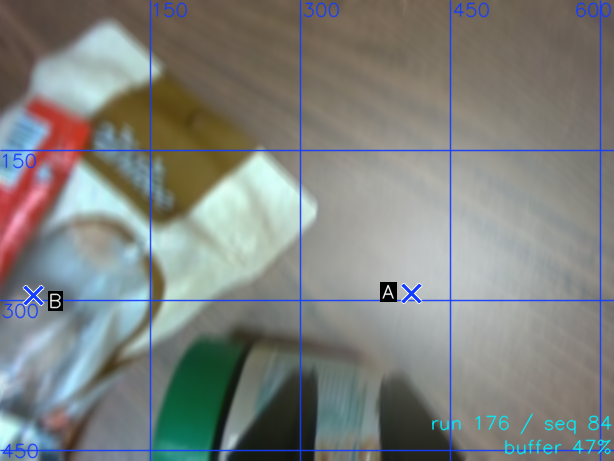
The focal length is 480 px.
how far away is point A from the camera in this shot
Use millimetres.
235 millimetres.
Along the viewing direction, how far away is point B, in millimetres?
229 millimetres.
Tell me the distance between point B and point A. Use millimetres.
176 millimetres.
